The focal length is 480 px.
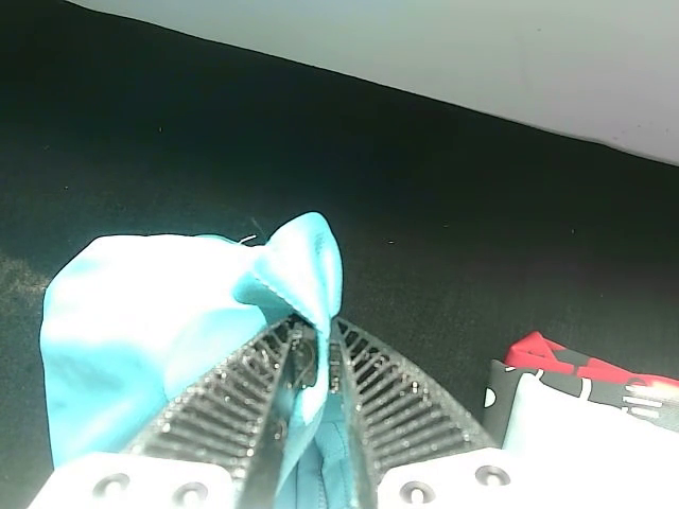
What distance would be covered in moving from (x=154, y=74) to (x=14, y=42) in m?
0.112

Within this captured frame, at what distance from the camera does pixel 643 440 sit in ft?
0.714

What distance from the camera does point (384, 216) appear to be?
0.322 meters

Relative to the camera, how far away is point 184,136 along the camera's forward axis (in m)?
0.338

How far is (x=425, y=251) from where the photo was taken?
314 mm

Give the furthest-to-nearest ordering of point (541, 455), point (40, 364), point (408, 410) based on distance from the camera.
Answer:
point (40, 364), point (541, 455), point (408, 410)

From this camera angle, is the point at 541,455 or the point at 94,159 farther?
the point at 94,159

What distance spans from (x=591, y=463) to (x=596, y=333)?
10.5 centimetres

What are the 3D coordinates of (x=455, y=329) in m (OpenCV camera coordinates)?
(0.074, 0.050, 0.298)

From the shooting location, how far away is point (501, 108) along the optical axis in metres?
0.350

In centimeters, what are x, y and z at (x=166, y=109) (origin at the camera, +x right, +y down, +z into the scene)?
(-12.0, -9.9, 34.5)

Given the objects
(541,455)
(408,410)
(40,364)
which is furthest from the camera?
(40,364)

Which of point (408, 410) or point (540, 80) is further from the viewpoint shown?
point (540, 80)

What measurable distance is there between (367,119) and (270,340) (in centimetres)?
25.7

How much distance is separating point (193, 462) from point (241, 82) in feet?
1.045

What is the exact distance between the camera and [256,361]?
111 mm

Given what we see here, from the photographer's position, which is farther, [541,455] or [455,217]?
[455,217]

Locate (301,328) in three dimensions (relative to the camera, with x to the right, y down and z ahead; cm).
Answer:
(-0.9, 2.1, 12.7)

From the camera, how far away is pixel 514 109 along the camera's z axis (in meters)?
0.347

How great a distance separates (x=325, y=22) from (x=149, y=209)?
6.79 inches

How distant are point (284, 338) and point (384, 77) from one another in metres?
0.280

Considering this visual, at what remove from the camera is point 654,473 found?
0.696 ft

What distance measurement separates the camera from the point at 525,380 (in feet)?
0.801
